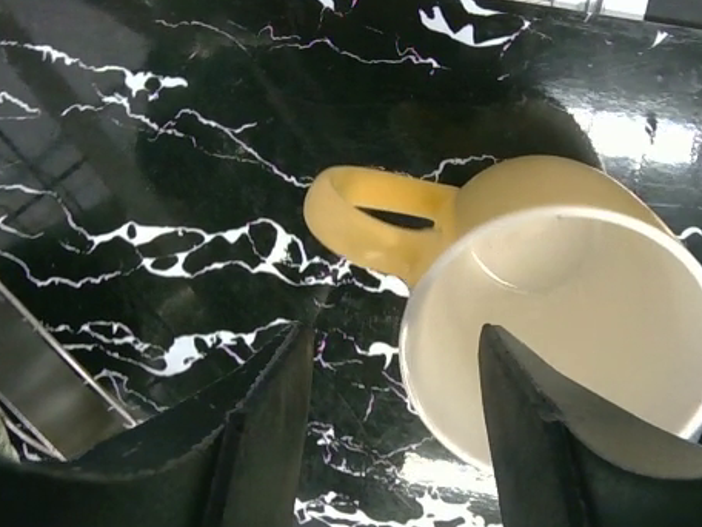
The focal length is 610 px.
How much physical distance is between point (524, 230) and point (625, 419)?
0.155 m

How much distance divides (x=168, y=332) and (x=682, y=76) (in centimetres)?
24.7

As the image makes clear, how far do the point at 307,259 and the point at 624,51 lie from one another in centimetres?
15.1

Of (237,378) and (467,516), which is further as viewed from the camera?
(467,516)

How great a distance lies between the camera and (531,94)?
0.730 feet

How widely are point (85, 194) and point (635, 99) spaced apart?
0.234 meters

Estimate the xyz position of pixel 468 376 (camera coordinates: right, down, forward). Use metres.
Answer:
(0.036, 0.035, 0.184)

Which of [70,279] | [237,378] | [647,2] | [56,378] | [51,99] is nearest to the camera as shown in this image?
[237,378]

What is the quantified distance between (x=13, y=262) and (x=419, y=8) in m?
0.223

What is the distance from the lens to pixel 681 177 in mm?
221

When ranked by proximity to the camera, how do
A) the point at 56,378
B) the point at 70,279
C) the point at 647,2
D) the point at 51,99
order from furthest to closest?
the point at 70,279, the point at 51,99, the point at 56,378, the point at 647,2

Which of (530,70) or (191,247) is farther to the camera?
(191,247)

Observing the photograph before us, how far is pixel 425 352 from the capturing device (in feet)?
0.538

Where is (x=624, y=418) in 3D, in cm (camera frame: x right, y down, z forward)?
(4.0, 2.3, 8.5)

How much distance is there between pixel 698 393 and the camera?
0.474 feet

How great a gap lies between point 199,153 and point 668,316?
191 millimetres

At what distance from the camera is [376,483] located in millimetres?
305

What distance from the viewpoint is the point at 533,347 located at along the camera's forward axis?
212mm

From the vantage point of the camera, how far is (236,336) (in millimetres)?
289

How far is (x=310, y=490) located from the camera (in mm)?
315

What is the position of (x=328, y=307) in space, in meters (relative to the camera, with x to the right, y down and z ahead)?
(-0.010, 0.020, 0.273)

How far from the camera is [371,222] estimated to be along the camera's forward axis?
0.513 ft

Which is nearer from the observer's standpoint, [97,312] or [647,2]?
[647,2]
